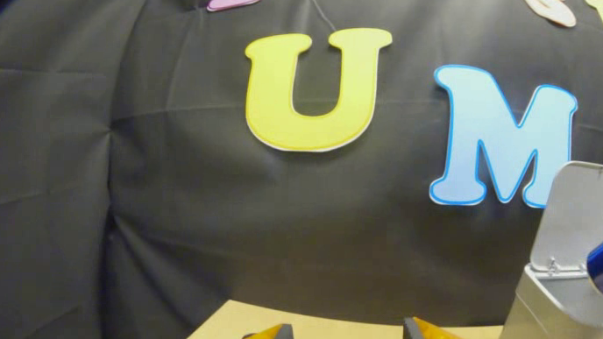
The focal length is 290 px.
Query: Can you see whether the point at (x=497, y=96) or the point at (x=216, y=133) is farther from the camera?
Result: The point at (x=216, y=133)
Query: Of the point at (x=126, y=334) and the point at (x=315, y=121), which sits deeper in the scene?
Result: The point at (x=126, y=334)
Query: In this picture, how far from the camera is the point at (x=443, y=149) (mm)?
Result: 536 mm
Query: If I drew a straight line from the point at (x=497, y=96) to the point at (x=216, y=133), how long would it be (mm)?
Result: 674 mm
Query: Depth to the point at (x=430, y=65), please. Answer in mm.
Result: 551 mm
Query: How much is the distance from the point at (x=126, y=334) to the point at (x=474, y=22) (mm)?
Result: 1569 mm
